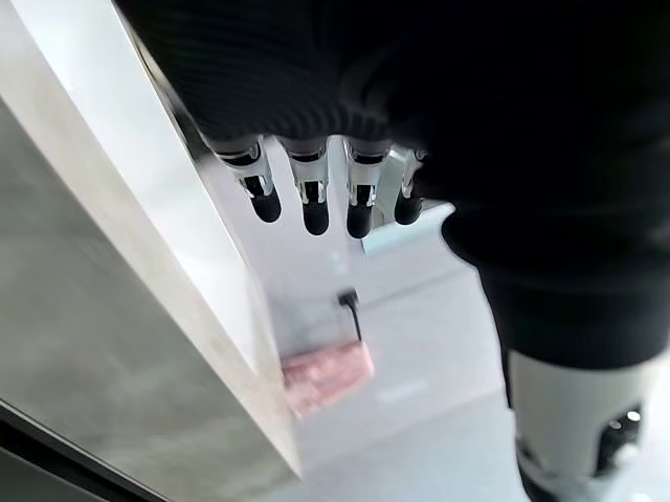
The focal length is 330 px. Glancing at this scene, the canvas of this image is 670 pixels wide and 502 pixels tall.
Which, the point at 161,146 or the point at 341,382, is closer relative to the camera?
the point at 161,146

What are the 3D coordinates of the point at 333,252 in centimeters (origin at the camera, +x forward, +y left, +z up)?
(85.2, 2.3, 4.9)

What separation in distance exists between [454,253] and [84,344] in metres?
0.29

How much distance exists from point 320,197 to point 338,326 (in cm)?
84.7

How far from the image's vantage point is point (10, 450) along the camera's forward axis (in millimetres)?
286

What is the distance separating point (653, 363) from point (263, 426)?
0.40 m

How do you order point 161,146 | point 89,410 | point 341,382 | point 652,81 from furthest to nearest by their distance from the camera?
point 341,382 → point 161,146 → point 89,410 → point 652,81

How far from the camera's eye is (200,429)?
34.9cm

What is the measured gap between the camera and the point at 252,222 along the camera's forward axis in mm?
735

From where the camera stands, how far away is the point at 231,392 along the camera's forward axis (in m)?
0.33

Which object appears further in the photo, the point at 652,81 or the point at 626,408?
the point at 626,408

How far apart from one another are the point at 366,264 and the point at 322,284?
0.443ft

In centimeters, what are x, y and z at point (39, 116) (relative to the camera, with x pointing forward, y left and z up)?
(18.0, 16.7, 8.6)

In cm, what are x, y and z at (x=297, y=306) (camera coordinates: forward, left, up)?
(90.5, 12.2, -9.8)

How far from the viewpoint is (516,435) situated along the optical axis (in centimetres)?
9.1

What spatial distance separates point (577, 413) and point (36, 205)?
0.26 m

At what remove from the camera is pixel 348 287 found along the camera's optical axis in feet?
3.05

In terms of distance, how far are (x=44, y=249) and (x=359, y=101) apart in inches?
9.35

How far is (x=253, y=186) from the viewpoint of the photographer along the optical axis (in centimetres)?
15.2

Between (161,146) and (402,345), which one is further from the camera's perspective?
(402,345)

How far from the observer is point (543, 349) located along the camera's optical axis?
68 millimetres

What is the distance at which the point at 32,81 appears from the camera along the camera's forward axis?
0.18m

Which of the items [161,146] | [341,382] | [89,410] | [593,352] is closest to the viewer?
[593,352]
